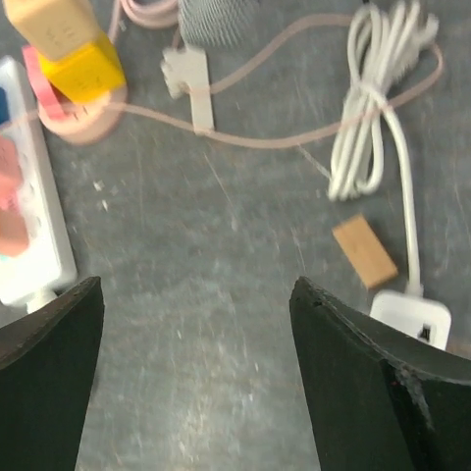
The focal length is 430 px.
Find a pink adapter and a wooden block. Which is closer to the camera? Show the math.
Pink adapter: pixel (82, 125), depth ≈ 44.3 cm
Wooden block: pixel (375, 267), depth ≈ 30.3 cm
Compare the depths: 30.3 < 44.3
Answer: wooden block
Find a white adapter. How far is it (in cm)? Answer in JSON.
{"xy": [418, 316], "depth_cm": 27.9}
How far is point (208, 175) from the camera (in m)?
0.40
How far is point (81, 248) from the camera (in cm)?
43.7
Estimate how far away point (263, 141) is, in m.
0.39
